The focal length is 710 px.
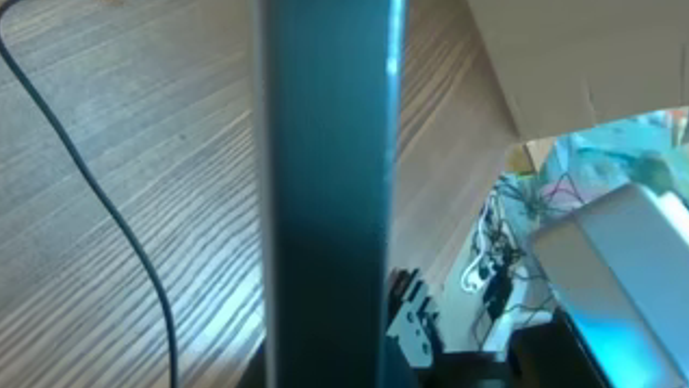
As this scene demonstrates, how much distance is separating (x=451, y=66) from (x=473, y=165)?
0.412 ft

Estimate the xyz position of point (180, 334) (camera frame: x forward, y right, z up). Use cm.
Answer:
(47.6, -10.9, -9.2)

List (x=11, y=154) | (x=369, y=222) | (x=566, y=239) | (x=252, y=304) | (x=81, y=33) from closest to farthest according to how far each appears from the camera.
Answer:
(x=369, y=222)
(x=566, y=239)
(x=11, y=154)
(x=81, y=33)
(x=252, y=304)

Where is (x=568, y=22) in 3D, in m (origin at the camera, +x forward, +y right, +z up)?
(0.875, 0.284, 0.217)

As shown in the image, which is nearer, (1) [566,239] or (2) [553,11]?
(1) [566,239]

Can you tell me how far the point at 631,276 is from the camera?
0.113 meters

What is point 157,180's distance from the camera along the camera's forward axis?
18.67 inches

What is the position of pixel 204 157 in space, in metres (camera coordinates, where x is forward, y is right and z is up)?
(0.511, -0.102, 0.028)

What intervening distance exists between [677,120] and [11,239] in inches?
92.43

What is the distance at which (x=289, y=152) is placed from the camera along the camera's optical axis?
53 mm

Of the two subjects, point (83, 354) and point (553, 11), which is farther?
point (553, 11)

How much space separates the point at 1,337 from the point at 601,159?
2.394 metres

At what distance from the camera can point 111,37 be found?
0.459 metres

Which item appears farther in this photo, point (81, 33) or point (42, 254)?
point (81, 33)

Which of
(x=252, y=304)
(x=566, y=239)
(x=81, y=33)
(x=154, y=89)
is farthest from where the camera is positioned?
(x=252, y=304)

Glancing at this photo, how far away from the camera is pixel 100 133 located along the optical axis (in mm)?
444

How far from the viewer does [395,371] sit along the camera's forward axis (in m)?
0.081

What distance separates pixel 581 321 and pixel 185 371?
15.68 inches

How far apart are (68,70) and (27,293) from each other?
5.40 inches

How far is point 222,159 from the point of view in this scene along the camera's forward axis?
20.68 inches

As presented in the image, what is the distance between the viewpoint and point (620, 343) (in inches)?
4.32

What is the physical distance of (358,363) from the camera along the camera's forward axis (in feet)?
0.208
